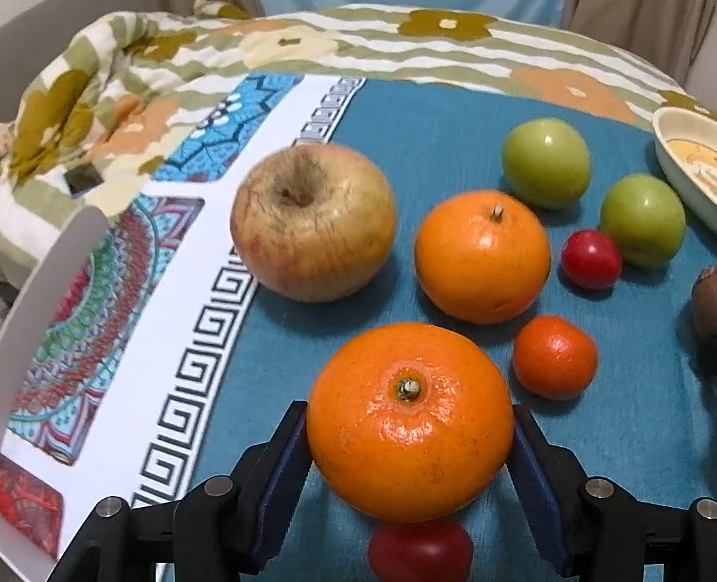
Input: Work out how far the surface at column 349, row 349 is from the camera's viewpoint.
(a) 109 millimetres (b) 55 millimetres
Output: (a)
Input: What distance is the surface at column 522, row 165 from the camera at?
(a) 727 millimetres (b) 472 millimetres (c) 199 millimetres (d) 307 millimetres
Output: (c)
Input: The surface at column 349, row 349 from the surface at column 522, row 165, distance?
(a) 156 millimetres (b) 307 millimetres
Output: (a)
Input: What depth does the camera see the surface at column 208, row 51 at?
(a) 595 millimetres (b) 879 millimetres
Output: (b)
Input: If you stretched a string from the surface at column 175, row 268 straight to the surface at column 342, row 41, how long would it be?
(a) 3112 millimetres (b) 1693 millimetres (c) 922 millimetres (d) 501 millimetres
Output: (c)
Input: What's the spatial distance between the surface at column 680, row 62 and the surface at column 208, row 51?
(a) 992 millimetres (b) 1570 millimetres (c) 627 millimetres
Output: (b)
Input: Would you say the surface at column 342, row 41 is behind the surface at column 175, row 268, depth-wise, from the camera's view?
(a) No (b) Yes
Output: (b)
